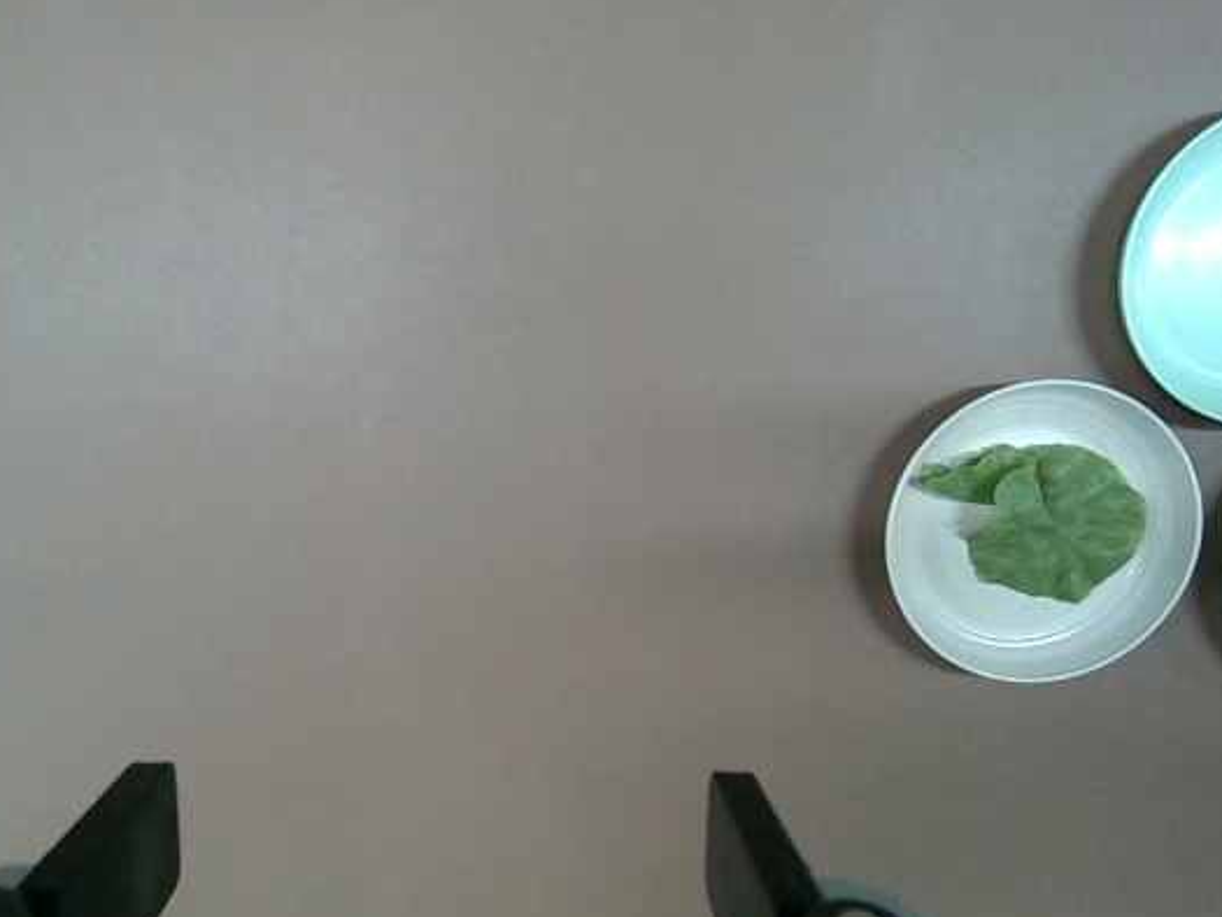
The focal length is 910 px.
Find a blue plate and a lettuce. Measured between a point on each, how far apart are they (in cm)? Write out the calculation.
Blue plate: at (1178, 266), depth: about 55.8 cm
Lettuce: at (1064, 529), depth: about 57.8 cm
Difference across the image: about 17.6 cm
Depth difference = 57.8 - 55.8 = 2.0 cm
Total distance = sqrt(difference across the image^2 + depth difference^2) = sqrt(17.6^2 + 2.0^2) = 17.7 cm
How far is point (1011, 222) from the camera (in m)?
0.57
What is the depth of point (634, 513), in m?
0.61
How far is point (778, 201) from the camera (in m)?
0.57
